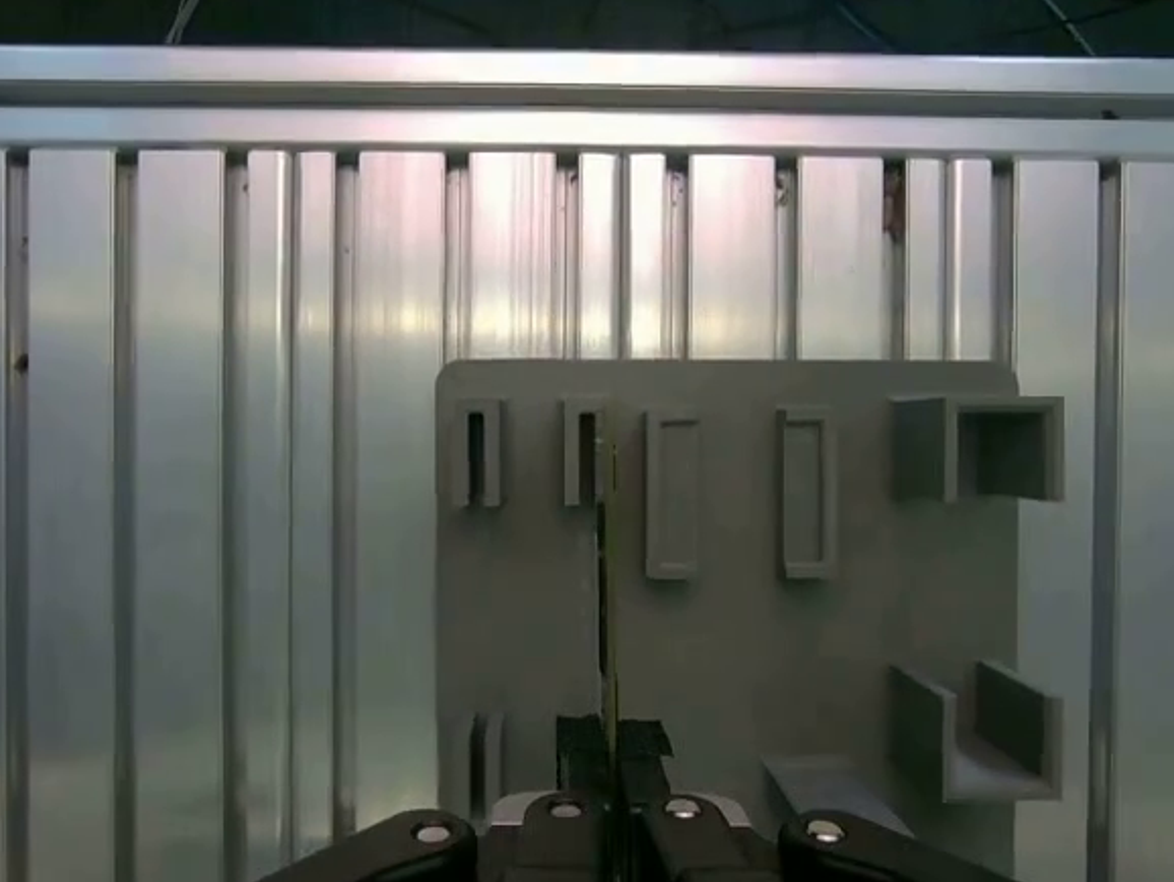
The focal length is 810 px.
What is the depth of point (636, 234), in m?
0.29
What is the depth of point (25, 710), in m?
0.29
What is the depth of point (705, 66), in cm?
28.8
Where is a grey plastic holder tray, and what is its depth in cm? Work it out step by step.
Location: (815, 519)
Edge pixels: (439, 612), (1014, 612)
Span in the image = 1014 - 439 = 575 px
True span ~ 20.4 cm
Distance from the camera = focal length * true span / span in the image = 810 * 20.4 / 575 = 28.7 cm
